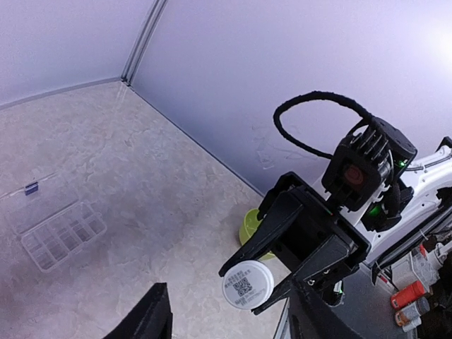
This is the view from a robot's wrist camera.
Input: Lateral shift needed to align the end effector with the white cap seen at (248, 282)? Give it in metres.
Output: 0.011 right
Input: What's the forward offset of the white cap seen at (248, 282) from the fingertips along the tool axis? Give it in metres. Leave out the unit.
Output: 0.023
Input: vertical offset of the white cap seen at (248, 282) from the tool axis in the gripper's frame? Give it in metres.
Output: 0.022 down
